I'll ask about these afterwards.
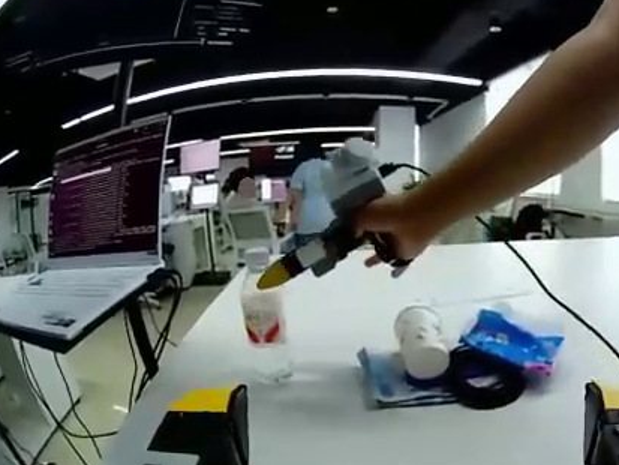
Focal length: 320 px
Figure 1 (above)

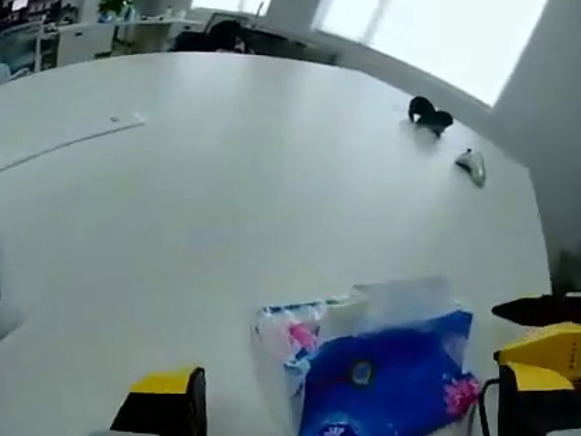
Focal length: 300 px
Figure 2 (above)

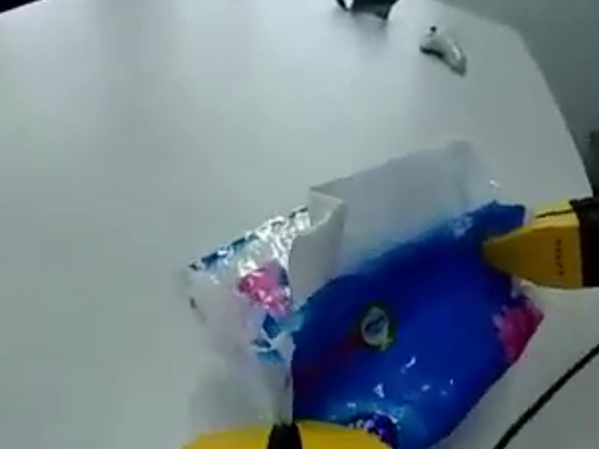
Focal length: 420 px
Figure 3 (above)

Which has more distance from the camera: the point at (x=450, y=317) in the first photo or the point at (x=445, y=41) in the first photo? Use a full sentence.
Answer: Comparing the point at (x=450, y=317) in the first photo and the point at (x=445, y=41) in the first photo, the more distant object is the point at (x=445, y=41) in the first photo.
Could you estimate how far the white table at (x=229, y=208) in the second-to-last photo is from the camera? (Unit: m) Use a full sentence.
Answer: Seen from the camera, the white table at (x=229, y=208) in the second-to-last photo lies at a depth of 0.267 m.
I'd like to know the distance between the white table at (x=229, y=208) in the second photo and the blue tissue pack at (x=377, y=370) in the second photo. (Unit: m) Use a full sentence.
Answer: Taking depth into account, the white table at (x=229, y=208) in the second photo and the blue tissue pack at (x=377, y=370) in the second photo are 0.184 m apart.
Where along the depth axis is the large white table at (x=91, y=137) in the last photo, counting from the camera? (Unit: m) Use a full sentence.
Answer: The large white table at (x=91, y=137) in the last photo sits 0.315 m from the camera.
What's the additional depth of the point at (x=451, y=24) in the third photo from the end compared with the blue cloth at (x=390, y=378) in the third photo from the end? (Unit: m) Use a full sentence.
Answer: The difference in camera distance, the point at (x=451, y=24) in the third photo from the end minus the blue cloth at (x=390, y=378) in the third photo from the end, is 2.311 m.
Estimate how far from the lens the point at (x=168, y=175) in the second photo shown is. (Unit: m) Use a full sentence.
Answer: Looking through the camera, the point at (x=168, y=175) in the second photo shown is about 0.285 m away.
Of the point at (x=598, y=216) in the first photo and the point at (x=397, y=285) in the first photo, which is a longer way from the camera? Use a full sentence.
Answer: Comparing the point at (x=598, y=216) in the first photo with the point at (x=397, y=285) in the first photo, the object at greater depth is the point at (x=598, y=216) in the first photo.
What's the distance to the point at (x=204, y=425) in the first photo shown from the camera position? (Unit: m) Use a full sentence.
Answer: The distance from the camera to the point at (x=204, y=425) in the first photo shown is 0.084 m.
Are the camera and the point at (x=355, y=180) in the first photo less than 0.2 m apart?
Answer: no
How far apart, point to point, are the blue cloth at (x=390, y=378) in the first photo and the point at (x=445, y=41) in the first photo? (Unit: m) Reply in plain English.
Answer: Straight-line distance, the blue cloth at (x=390, y=378) in the first photo to the point at (x=445, y=41) in the first photo: 3.960 m.
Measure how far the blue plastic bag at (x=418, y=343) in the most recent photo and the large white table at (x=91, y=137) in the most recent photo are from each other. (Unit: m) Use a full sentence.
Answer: From the blue plastic bag at (x=418, y=343) in the most recent photo to the large white table at (x=91, y=137) in the most recent photo it is 0.299 m.
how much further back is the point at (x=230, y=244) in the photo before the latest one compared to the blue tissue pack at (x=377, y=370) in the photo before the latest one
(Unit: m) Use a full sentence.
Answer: Taking the blue tissue pack at (x=377, y=370) in the photo before the latest one as the reference, the point at (x=230, y=244) in the photo before the latest one is farther away by 0.082 m.
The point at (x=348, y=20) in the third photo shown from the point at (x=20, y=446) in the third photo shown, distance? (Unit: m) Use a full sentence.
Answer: The distance separating the point at (x=348, y=20) in the third photo shown and the point at (x=20, y=446) in the third photo shown is roughly 0.834 m.
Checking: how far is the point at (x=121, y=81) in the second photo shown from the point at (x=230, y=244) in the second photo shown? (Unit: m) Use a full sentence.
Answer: As the crow flies, the point at (x=121, y=81) in the second photo shown to the point at (x=230, y=244) in the second photo shown is 0.521 m.
